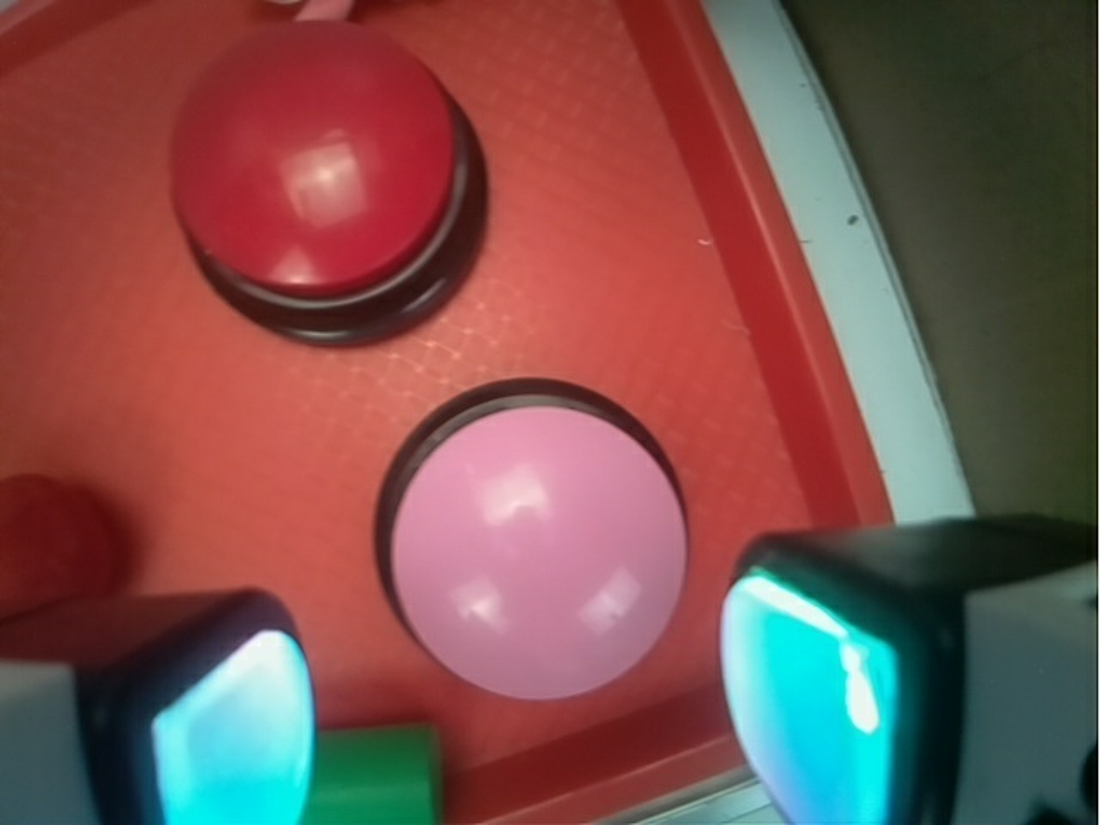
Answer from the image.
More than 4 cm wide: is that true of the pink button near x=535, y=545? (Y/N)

Y

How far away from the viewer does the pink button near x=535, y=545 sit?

around 13.3 cm

